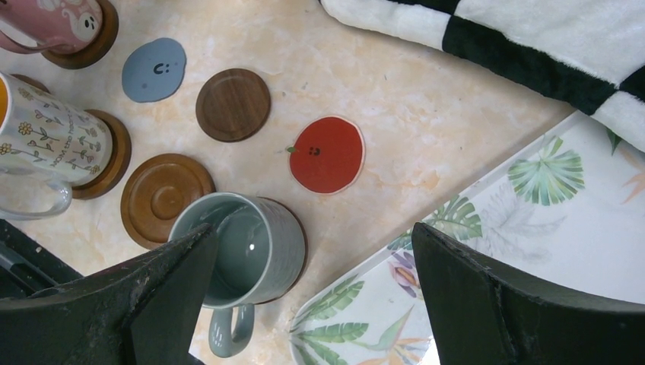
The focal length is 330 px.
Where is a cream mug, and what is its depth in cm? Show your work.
Position in the image: (55, 138)
Edge pixels: (25, 178), (61, 102)
Size in the image = sqrt((61 - 25)**2 + (178 - 102)**2) = 84 px
Actual size ~ 8.0 cm
Depth = focal length * actual size / size in the image = 330 * 8.0 / 84 = 31.4 cm
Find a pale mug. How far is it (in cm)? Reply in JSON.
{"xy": [258, 236], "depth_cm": 34.4}
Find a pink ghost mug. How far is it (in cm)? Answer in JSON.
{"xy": [61, 23], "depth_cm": 36.8}
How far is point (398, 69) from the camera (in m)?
0.365
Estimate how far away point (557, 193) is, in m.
0.315
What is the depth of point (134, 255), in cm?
36.5
